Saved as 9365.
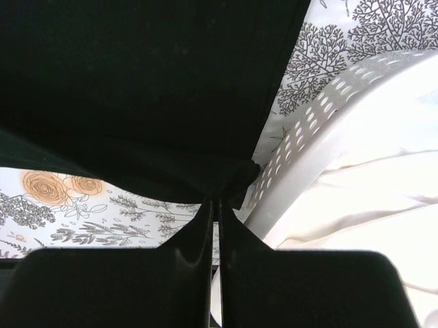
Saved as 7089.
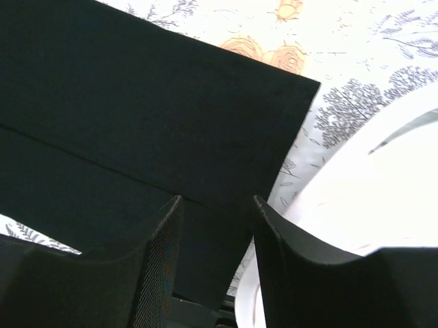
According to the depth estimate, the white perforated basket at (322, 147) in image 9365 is 4 inches from the camera.
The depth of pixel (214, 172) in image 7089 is 10 inches.
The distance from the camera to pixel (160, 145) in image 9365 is 8 inches.
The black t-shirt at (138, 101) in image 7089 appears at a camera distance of 10 inches.
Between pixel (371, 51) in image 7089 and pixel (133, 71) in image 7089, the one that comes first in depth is pixel (371, 51) in image 7089.
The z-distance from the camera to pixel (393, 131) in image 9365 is 6 inches.
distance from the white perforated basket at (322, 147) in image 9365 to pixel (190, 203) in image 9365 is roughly 6 inches
